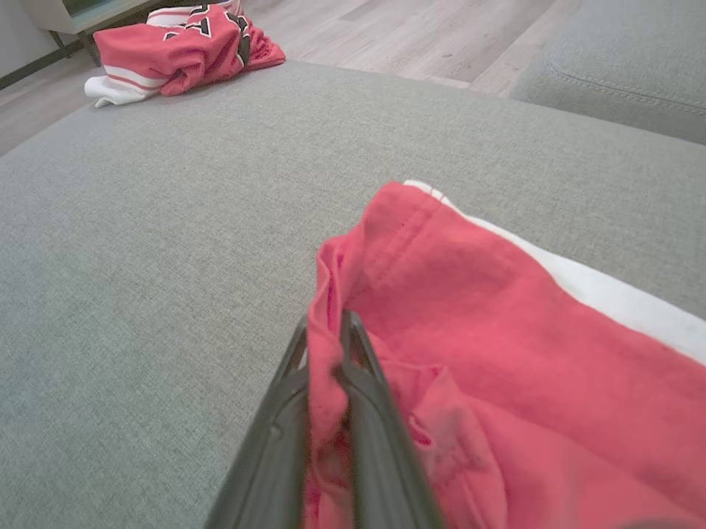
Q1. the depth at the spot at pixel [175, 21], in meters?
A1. Roughly 0.402 m.

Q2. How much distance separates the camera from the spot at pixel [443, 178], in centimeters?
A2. 24.3 cm or so.

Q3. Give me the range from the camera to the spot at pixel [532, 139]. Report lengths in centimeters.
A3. Approximately 27.4 cm.

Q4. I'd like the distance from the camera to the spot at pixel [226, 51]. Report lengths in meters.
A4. Estimated at 0.389 m.

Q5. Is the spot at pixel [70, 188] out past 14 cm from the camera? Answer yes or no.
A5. yes

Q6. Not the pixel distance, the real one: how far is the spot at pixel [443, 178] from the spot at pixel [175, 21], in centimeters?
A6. My estimate is 36.9 cm.

